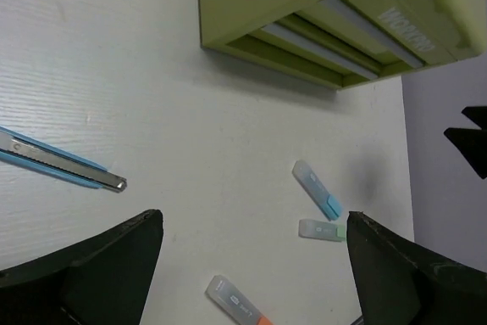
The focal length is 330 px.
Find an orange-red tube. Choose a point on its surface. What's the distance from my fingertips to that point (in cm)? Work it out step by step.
Where the fingertips would meet: pixel (252, 218), depth ≈ 14.9 cm
Orange-red tube: pixel (243, 310), depth ≈ 35.2 cm
Ahead = object depth − fingertip depth = 35.2 − 14.9 = 20.3 cm
Right of the fingertips ≈ -1.7 cm
Down from the fingertips ≈ 12.1 cm
Total distance = √(ahead² + right² + down²) = √(20.3² + (-1.7)² + 12.1²) = 23.7 cm
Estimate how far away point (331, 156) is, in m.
0.516
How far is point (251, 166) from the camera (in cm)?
38.1
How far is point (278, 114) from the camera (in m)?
0.423
